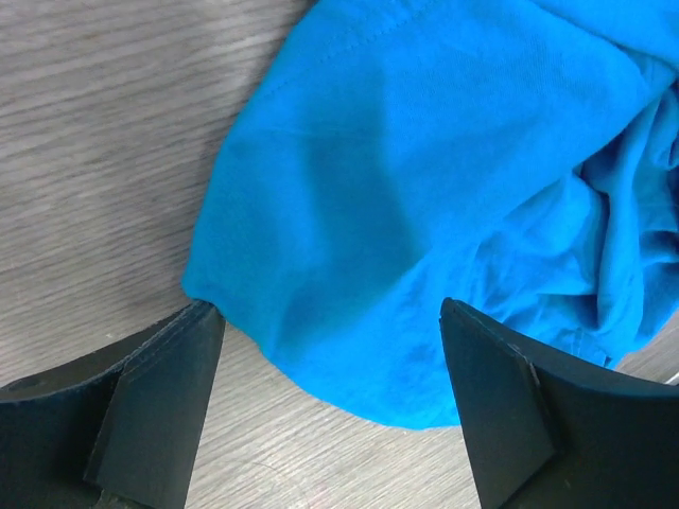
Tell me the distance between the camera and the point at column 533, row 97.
It's 139 millimeters away.
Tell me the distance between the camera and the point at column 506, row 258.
It's 179 millimeters away.
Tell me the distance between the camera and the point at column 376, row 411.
It's 183 millimeters away.
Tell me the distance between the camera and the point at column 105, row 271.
It's 135 millimeters away.
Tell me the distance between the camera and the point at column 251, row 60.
It's 136 millimeters away.
